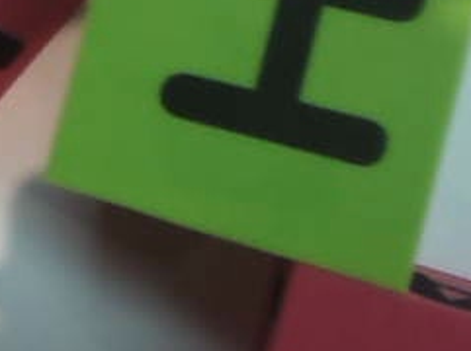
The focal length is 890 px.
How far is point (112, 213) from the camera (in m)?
0.17
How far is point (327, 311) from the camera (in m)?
0.12
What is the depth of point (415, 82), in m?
0.12
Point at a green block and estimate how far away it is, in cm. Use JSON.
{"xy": [274, 49], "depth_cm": 12.0}
